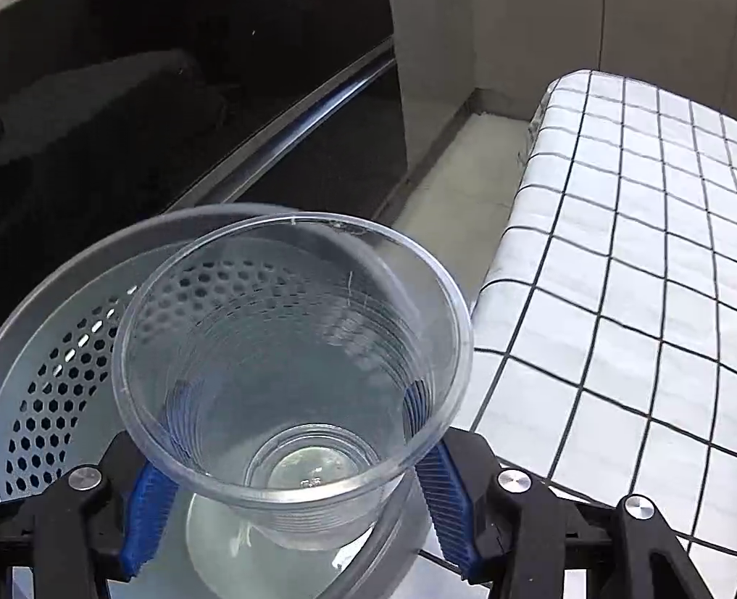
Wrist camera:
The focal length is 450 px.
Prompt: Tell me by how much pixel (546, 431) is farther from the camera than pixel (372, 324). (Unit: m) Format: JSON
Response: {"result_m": 0.056}

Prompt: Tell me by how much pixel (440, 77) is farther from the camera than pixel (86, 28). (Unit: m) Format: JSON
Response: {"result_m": 0.668}

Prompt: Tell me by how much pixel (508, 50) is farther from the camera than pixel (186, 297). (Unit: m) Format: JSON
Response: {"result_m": 0.932}

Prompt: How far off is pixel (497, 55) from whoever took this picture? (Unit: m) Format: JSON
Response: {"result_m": 1.064}

